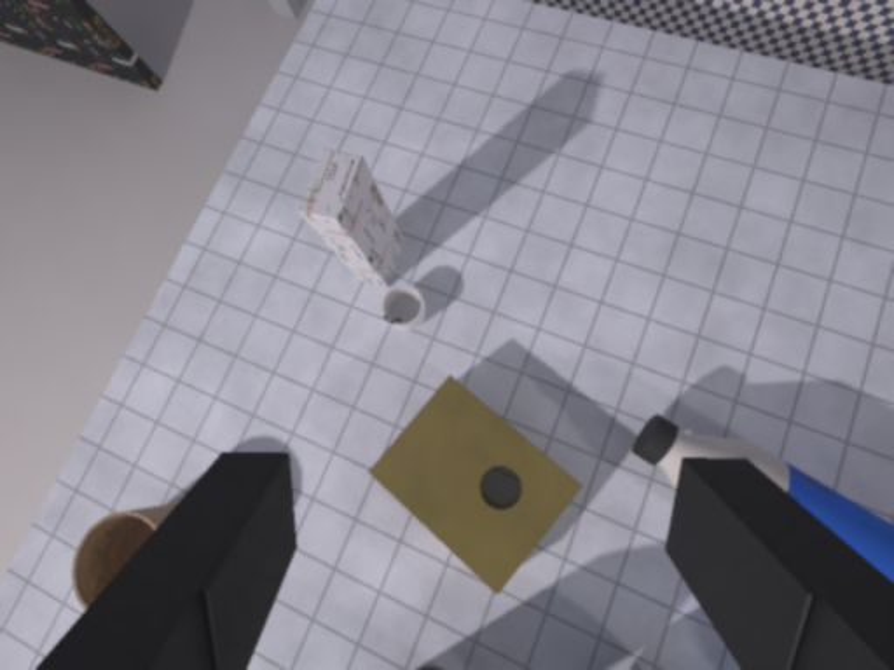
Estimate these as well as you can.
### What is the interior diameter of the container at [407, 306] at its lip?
29mm

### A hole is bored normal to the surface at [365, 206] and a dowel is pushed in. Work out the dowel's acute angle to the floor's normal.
90 deg

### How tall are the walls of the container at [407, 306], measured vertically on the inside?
19mm

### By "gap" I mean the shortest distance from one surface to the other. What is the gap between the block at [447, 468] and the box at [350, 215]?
92mm

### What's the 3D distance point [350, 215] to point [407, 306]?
108mm

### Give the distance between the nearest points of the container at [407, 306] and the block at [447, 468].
49mm

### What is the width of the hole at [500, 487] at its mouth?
27mm

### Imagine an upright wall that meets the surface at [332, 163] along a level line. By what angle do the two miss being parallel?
90 deg

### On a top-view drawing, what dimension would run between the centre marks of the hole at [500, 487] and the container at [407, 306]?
145mm

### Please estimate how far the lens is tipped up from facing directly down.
14 deg

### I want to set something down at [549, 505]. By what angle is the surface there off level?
0 deg

